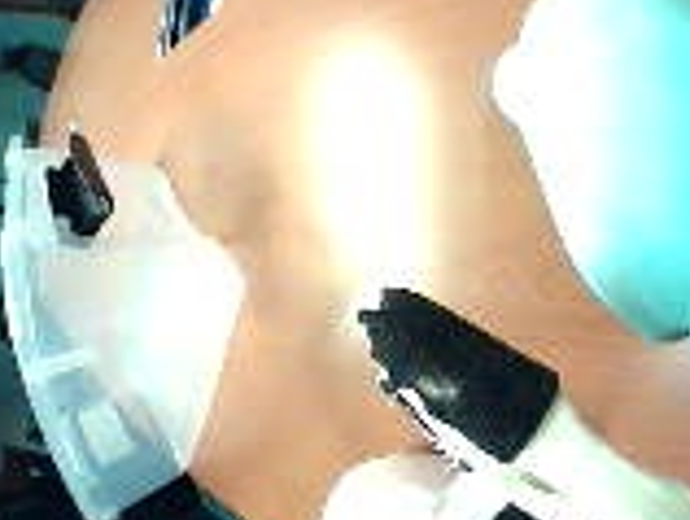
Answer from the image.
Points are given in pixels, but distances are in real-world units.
straight-line distance the spot at pixel x=89, y=391 to the spot at pixel x=360, y=399 ... 19.3 cm
camera depth of the spot at pixel x=93, y=382 ... 18.4 cm
camera range to the spot at pixel x=617, y=229 ... 6.7 cm
